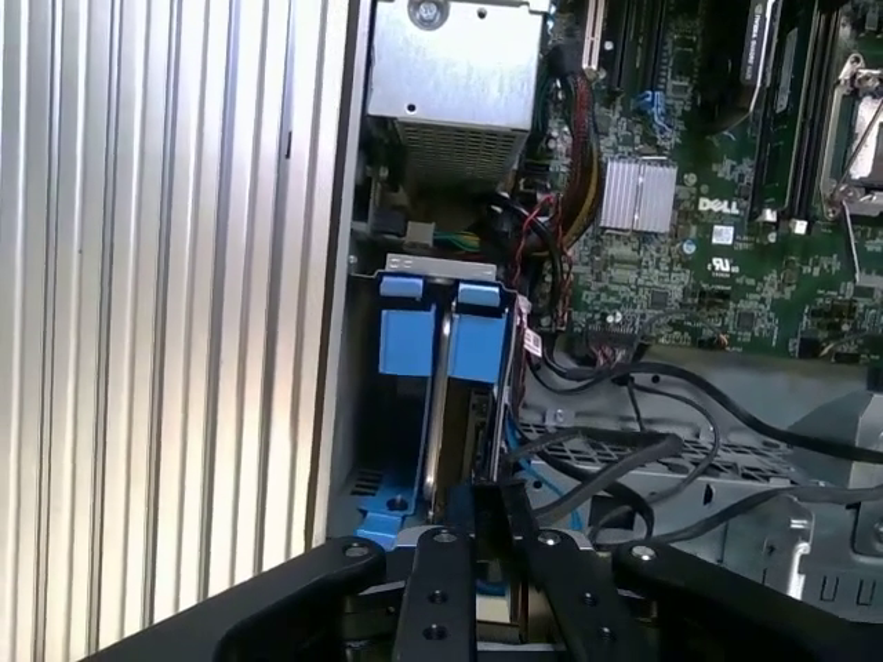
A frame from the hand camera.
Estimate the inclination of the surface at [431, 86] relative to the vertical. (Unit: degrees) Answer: 89°
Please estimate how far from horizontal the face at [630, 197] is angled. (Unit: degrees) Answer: 4°
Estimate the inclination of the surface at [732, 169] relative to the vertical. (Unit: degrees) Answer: 87°
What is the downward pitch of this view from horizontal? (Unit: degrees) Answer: 87°
